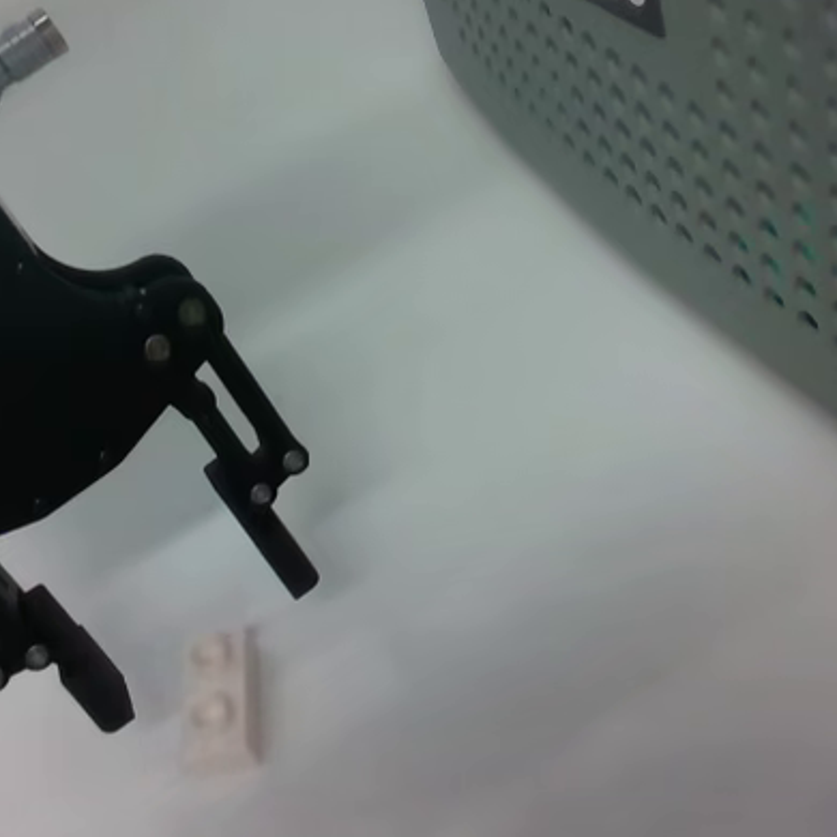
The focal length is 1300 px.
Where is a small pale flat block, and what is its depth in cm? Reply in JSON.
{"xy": [226, 700], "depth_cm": 30.3}
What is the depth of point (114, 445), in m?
0.245
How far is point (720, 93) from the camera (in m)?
0.266
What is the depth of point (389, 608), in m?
0.311
